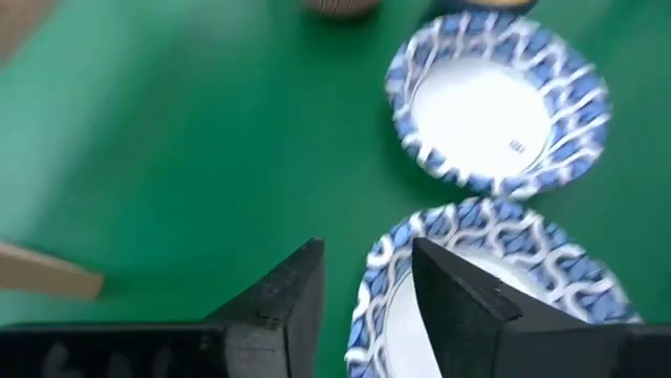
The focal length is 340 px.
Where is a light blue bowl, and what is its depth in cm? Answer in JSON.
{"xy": [495, 38], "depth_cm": 32.4}
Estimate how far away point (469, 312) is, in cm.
6.9
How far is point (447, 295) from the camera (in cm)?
7.9
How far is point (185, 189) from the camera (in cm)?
31.2
